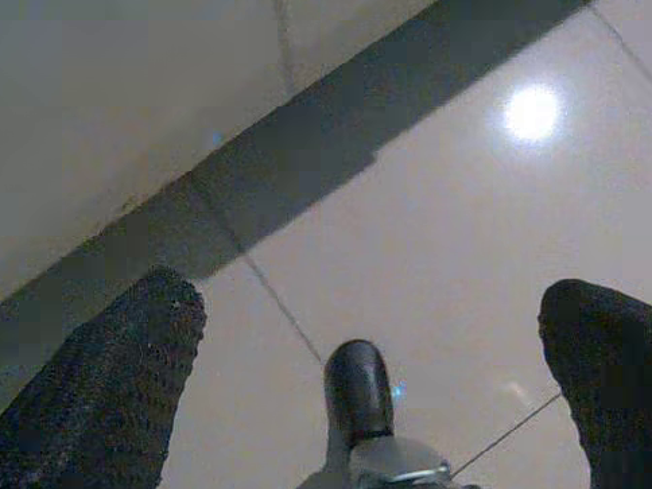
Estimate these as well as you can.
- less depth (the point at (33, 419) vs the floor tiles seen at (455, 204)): the point at (33, 419)
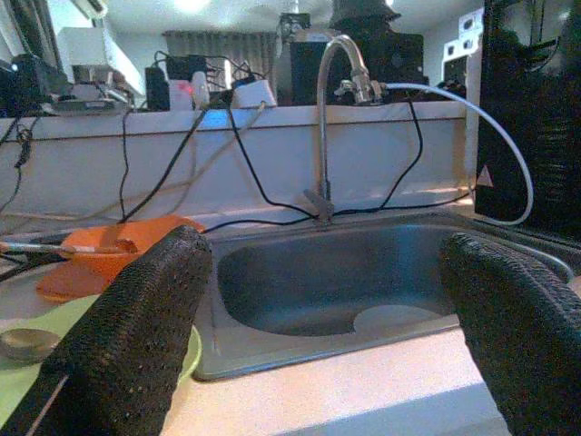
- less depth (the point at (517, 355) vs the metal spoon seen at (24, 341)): the point at (517, 355)
